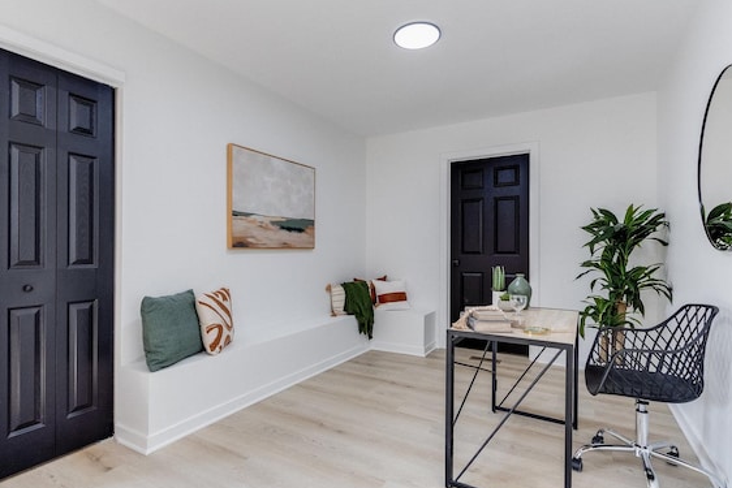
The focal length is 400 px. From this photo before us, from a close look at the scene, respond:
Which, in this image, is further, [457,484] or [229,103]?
[229,103]

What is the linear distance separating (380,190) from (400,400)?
104 inches

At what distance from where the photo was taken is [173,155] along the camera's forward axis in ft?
8.74

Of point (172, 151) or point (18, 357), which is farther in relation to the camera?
point (172, 151)

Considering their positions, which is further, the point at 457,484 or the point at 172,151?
the point at 172,151

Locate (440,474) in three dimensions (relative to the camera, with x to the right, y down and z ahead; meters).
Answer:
(0.37, 1.14, 1.98)

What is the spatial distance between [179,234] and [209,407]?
115cm

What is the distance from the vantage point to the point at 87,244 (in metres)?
2.21

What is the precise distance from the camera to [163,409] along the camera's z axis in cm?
226

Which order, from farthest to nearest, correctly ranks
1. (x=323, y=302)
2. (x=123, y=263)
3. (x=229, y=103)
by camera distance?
(x=323, y=302) > (x=229, y=103) > (x=123, y=263)

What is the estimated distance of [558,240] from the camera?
3956mm

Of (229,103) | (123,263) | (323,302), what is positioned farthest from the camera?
(323,302)

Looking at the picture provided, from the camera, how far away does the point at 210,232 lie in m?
2.92

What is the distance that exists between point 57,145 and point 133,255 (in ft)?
2.29

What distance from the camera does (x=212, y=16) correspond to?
95.1 inches

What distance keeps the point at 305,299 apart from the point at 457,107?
2364 mm

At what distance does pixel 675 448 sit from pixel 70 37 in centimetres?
383

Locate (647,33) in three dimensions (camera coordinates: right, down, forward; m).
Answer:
(1.78, -1.33, 2.66)

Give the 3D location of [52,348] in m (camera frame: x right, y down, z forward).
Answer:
(-1.64, 0.54, 2.05)

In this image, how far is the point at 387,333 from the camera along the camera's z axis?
173 inches

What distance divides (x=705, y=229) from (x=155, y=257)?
311 cm

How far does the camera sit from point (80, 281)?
85.4 inches

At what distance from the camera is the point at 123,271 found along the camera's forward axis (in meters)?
2.33
